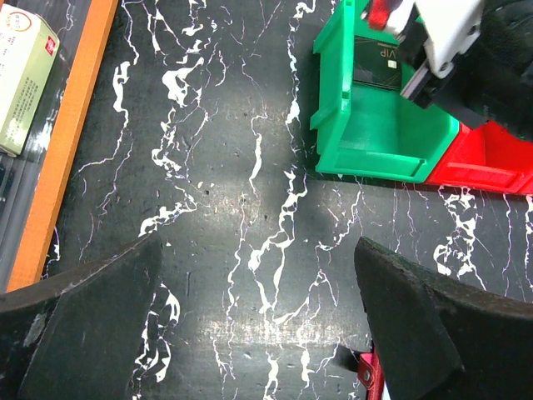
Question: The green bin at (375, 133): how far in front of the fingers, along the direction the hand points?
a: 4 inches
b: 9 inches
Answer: b

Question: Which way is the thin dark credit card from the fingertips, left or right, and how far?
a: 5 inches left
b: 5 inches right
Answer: b

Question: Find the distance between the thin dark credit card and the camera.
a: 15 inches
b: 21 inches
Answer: a

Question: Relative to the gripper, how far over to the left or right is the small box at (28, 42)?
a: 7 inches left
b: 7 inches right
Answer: a

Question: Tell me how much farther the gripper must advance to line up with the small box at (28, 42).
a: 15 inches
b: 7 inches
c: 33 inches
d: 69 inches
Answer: b

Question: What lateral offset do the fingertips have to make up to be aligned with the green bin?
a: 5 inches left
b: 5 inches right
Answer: b

